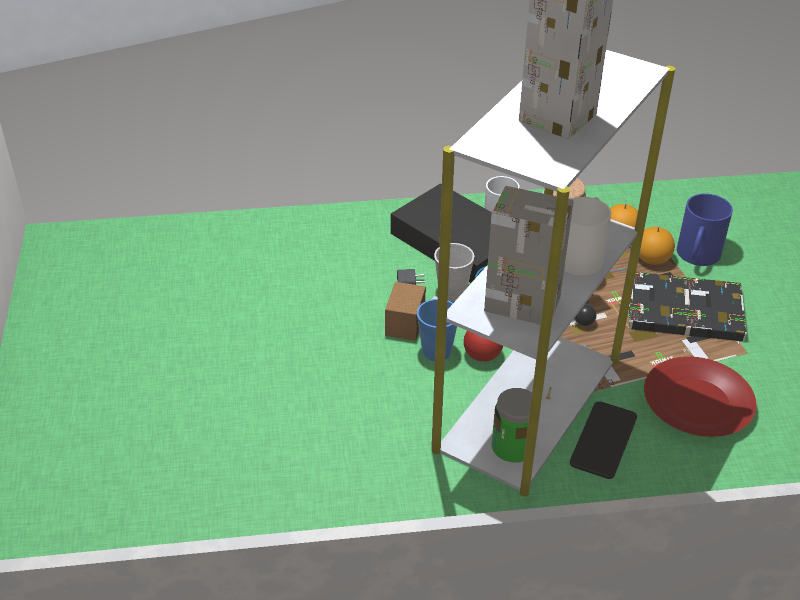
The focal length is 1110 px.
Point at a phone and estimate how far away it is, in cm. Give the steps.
Position in the image: (603, 440)
Edges: (582, 431), (625, 447)
Size in the image = sqrt((625 - 582)^2 + (447 - 431)^2) = 46 px
Actual size: about 7.2 cm
Depth = focal length * actual size / size in the image = 1110 * 7.2 / 46 = 173.7 cm
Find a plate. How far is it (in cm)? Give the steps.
Position in the image: (700, 396)
Edges: (646, 378), (754, 414)
Size in the image = sqrt((754 - 646)^2 + (414 - 378)^2) = 114 px
Actual size: about 18.1 cm
Depth = focal length * actual size / size in the image = 1110 * 18.1 / 114 = 176.2 cm
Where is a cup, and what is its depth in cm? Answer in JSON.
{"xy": [457, 269], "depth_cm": 196.5}
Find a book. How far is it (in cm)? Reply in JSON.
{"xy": [687, 307], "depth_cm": 199.0}
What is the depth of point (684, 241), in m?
2.101
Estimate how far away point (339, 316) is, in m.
1.995
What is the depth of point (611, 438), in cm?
177.1
